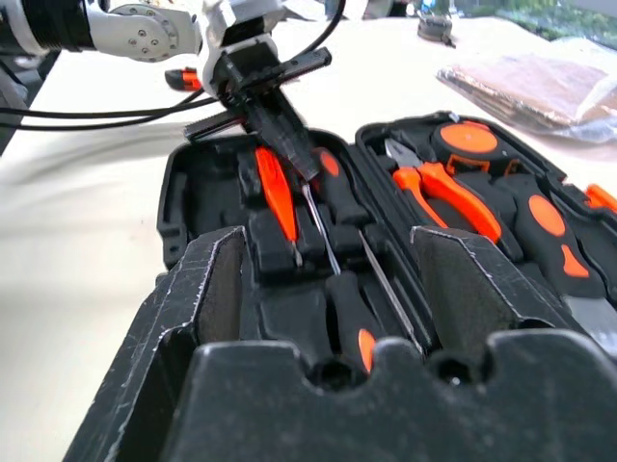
Of the point at (87, 339) and the point at (164, 268), the one with the larger depth is the point at (164, 268).
The distance from the camera to the point at (144, 249) is 24.8 centimeters.
In this photo, of the point at (19, 130) and the point at (288, 244), the more distant one is the point at (19, 130).
Measured point to point, the point at (144, 249) and the point at (289, 198) are 10.1 centimeters apart.
The range from the camera to the point at (274, 251) is 22.5 centimeters.
